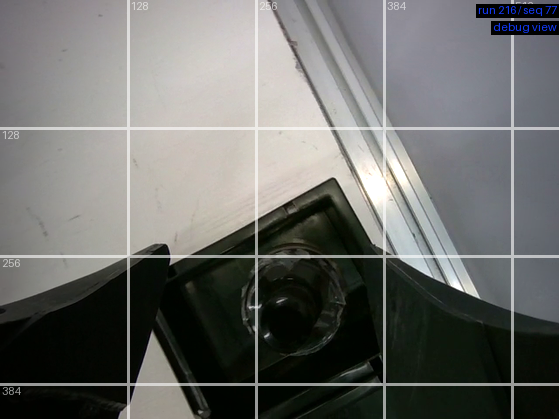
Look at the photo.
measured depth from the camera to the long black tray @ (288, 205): 22.1 cm
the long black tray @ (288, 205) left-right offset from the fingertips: Right: 1.2 cm
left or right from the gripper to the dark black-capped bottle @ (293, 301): Right
